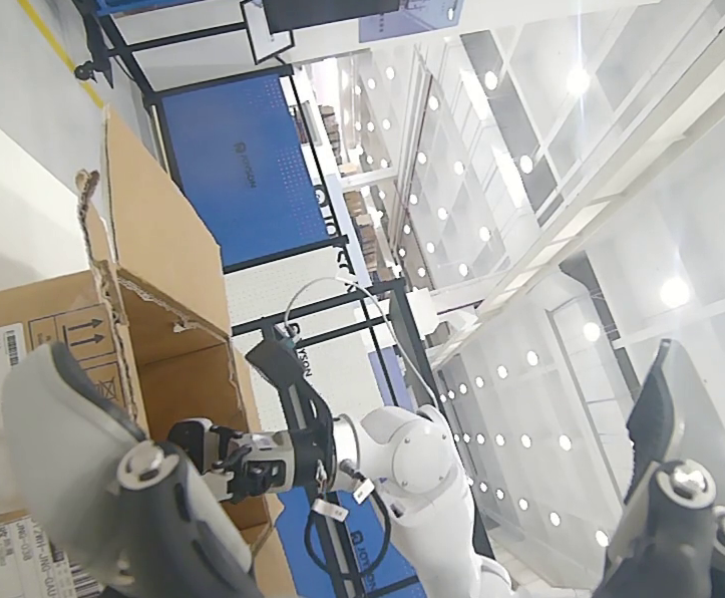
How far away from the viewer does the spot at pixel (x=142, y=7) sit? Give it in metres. About 3.21 metres.
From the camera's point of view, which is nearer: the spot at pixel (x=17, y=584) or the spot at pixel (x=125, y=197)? The spot at pixel (x=17, y=584).
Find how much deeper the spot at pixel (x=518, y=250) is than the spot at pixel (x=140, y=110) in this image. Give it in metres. About 2.23 metres.
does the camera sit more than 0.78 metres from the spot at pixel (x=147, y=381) No.
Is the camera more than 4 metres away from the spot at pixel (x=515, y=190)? Yes.
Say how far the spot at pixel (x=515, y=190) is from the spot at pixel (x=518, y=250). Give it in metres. About 0.75 metres.
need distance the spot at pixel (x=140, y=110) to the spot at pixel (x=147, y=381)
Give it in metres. About 3.71 metres.
